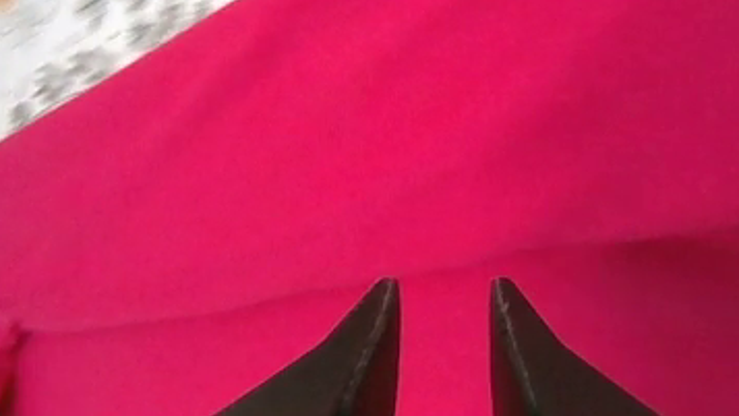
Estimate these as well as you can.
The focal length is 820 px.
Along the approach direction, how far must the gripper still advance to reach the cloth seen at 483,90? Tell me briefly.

Close to 2.9 inches.

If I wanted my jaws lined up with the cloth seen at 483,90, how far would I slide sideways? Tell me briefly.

0.4 inches to the right, more or less.

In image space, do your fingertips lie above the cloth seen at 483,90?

No.

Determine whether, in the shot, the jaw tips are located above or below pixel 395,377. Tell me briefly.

The jaw tips appear above pixel 395,377 in the shot.

